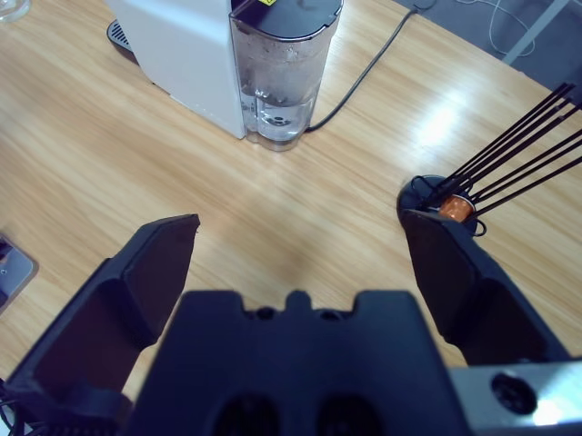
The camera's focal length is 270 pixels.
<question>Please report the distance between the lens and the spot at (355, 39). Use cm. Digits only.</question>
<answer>46</answer>
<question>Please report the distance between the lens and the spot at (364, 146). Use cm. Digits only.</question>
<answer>40</answer>
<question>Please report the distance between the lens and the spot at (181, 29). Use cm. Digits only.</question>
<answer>26</answer>
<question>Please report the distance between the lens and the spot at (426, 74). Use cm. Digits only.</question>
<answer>45</answer>
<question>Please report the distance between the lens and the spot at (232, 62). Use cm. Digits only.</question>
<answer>26</answer>
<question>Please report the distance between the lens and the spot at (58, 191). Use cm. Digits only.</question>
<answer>33</answer>
